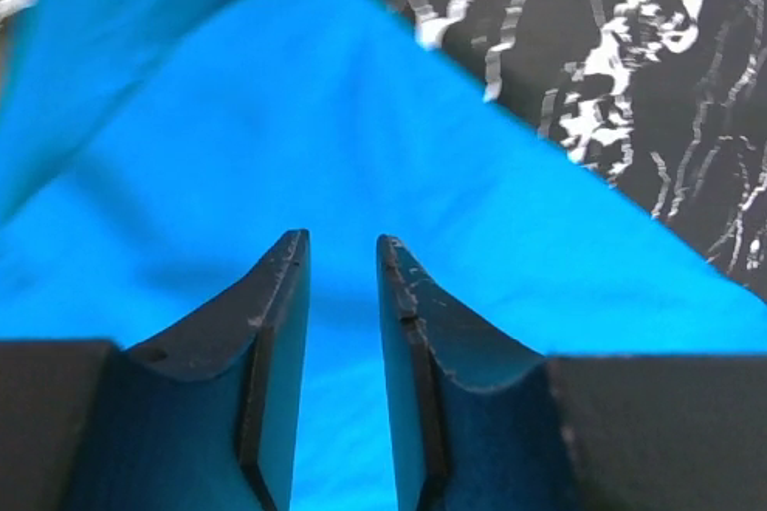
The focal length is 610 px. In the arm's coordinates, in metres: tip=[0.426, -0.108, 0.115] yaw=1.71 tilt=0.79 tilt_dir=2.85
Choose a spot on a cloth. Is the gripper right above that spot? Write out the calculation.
Cloth: pixel (219, 89)
Going straight down, the gripper lands at: (251, 184)
Error right in the picture ≈ -0.012 m
Error up in the picture ≈ 0.037 m
Picture right, in the arm's axes = (cos(yaw), sin(yaw)) = (cos(1.71), sin(1.71)) = (-0.139, 0.990)
Picture up, in the arm's axes = (-sin(yaw), cos(yaw)) = (-0.990, -0.139)
Move = error right × picture right + error up × picture up = -0.012 × (-0.139, 0.990) + 0.037 × (-0.990, -0.139) = (-0.035, -0.017) m
Goal = tip + move = (0.426, -0.108) + (-0.035, -0.017) = (0.391, -0.125) m
Length of the move = √((-0.035)² + (-0.017)²) = 0.039 m
Lined up (within 0.02 m)? 0.039 ≥ 0.02, so no
